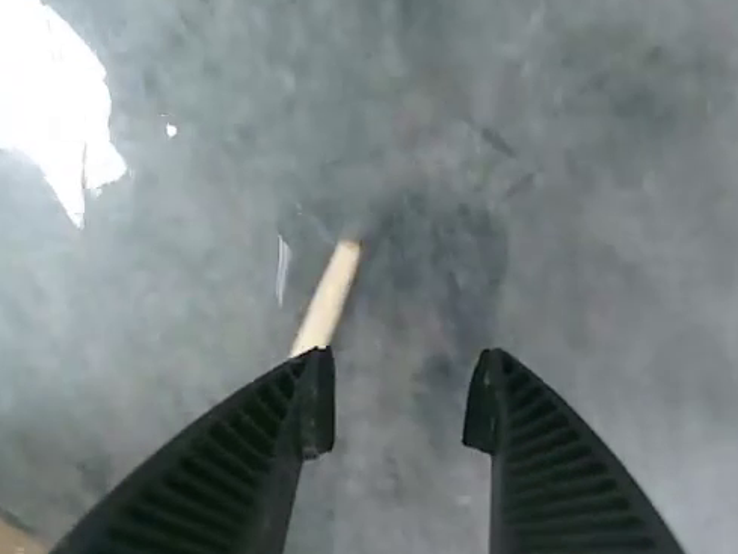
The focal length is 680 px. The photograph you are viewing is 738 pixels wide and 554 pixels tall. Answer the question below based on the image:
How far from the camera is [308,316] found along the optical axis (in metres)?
0.134

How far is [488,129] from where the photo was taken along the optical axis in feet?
0.393

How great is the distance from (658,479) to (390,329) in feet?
0.214

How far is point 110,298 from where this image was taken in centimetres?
13.5

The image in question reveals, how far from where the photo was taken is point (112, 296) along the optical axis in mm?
134

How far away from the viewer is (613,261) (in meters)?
0.127

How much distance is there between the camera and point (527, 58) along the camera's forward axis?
116 millimetres

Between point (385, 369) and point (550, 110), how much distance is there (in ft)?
0.192

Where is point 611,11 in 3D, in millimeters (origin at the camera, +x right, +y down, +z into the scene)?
(41, -44, 112)

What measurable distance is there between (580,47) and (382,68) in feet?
0.111

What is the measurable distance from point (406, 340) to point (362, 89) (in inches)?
1.92

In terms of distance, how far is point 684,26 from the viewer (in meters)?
0.112

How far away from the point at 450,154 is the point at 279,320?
0.152 feet

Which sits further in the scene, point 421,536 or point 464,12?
point 421,536

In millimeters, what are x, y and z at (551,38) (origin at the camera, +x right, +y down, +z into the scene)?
(31, -41, 114)

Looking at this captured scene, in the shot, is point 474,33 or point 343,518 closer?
point 474,33

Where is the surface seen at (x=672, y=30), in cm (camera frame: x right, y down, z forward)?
(5.1, -4.1, 11.3)

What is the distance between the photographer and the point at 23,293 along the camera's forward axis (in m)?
0.135

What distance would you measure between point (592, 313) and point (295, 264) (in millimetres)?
58

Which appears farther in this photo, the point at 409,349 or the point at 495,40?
the point at 409,349

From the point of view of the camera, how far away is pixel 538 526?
0.286ft
